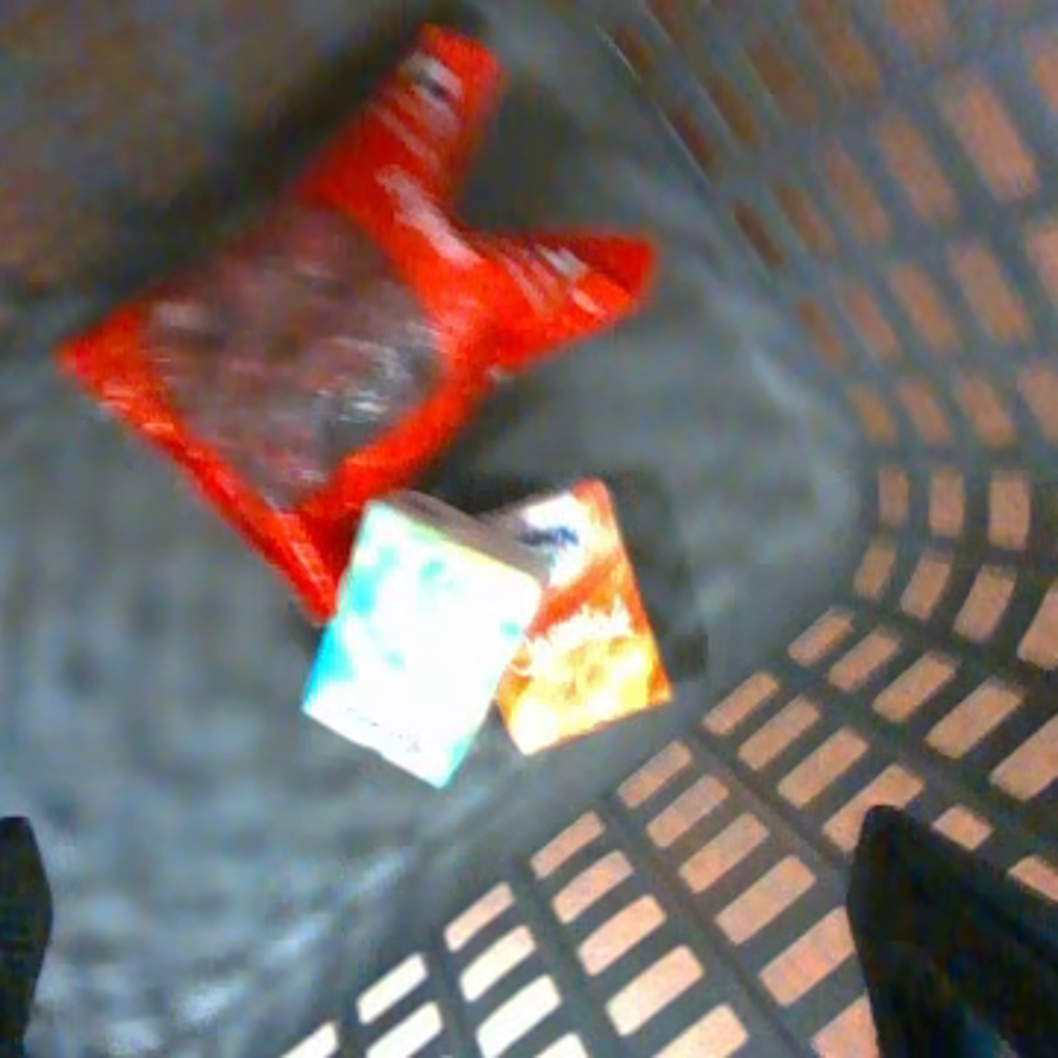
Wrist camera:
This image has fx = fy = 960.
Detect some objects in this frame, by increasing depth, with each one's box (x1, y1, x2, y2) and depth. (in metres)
red plastic wrapper: [62, 29, 655, 620], 0.251 m
white small box: [306, 494, 544, 788], 0.264 m
orange small packet: [491, 479, 673, 755], 0.289 m

